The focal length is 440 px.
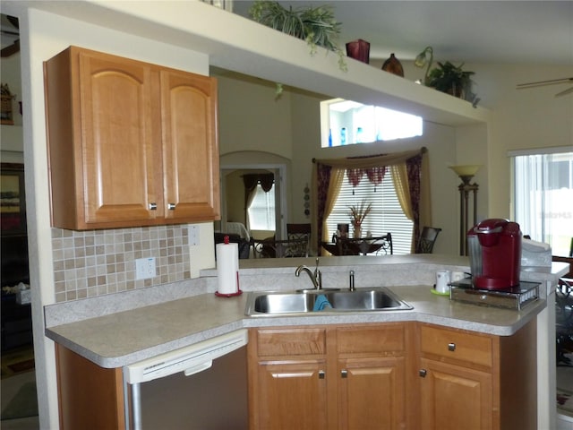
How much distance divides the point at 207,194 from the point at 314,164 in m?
5.66

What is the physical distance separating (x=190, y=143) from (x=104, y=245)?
633mm

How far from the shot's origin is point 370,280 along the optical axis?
8.84 feet

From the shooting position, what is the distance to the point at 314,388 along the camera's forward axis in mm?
2100

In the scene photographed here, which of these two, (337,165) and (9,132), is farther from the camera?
(337,165)

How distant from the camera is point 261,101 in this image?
25.7ft

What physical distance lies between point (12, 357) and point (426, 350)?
4.22 m

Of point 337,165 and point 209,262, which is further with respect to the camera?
point 337,165

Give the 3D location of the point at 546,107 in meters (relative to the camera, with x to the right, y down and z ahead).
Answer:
(3.08, -1.27, 5.26)

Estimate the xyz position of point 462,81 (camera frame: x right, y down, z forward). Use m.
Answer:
(1.96, -1.49, 4.96)

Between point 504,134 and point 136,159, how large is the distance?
5085 mm

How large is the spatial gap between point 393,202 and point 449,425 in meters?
5.02

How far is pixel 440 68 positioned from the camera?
5441mm

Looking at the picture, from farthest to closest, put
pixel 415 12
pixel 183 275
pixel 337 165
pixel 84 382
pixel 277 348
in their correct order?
1. pixel 337 165
2. pixel 415 12
3. pixel 183 275
4. pixel 277 348
5. pixel 84 382

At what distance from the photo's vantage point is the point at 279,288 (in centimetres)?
265

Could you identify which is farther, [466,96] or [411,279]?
[466,96]

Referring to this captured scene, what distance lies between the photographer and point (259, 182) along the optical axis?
882 cm

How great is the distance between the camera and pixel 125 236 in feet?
7.21

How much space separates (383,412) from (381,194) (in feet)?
16.8

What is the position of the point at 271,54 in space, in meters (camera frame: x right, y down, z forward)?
(-0.08, -0.88, 2.43)

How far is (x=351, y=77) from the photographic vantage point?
120 inches

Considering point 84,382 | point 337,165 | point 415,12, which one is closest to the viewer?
point 84,382

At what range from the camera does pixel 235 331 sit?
2.01m
